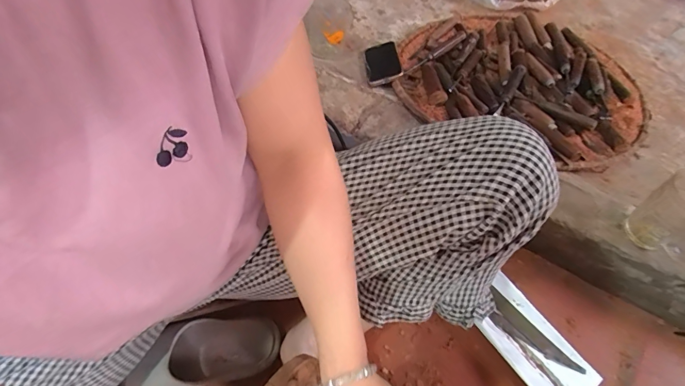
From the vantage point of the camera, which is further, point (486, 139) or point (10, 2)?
point (486, 139)

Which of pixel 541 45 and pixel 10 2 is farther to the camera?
pixel 541 45

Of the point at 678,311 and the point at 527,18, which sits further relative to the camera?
the point at 527,18

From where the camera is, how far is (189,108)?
0.20 meters

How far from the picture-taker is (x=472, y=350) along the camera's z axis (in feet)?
1.89

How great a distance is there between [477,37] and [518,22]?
167 millimetres

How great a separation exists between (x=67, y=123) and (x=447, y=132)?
1.002 ft

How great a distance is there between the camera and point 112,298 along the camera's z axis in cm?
25.3

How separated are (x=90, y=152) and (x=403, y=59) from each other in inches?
29.08

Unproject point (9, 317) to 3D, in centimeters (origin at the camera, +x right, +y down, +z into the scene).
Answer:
(-19.4, 7.2, 21.7)

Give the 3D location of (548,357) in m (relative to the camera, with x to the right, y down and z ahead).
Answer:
(0.315, 0.252, 0.571)

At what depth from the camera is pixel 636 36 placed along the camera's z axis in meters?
0.97

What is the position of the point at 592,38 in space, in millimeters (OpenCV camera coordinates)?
(616, -379, 919)

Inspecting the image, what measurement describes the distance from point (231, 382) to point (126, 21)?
1.751ft

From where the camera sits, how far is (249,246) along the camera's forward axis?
395 mm

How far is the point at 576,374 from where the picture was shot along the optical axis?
0.56 meters

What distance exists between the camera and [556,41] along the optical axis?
855 millimetres

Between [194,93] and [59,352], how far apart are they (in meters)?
0.24

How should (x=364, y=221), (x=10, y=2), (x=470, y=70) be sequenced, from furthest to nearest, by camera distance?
(x=470, y=70), (x=364, y=221), (x=10, y=2)

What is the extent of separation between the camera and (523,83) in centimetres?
78.1

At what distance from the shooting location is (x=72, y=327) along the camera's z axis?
0.848 ft

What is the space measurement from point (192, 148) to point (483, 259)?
288 mm

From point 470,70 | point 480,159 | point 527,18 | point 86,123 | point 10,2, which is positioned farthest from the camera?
point 527,18
